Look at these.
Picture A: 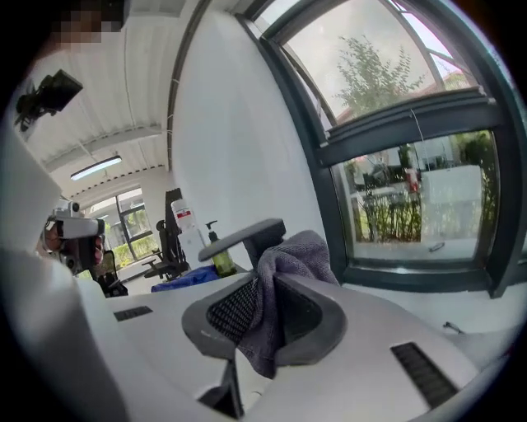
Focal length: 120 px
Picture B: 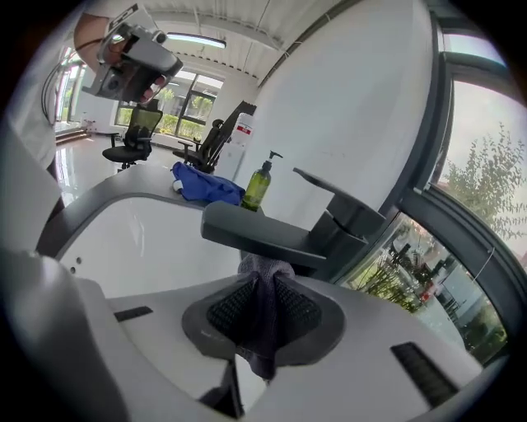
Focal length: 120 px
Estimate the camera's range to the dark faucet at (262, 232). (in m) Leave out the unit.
0.100
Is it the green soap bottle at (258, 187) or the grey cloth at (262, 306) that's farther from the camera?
green soap bottle
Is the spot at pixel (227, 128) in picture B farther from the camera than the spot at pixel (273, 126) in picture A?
Yes.
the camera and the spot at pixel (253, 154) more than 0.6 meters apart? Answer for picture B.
Yes.
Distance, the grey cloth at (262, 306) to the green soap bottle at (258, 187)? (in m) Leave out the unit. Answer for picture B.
0.326
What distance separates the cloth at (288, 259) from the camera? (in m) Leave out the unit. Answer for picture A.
0.091
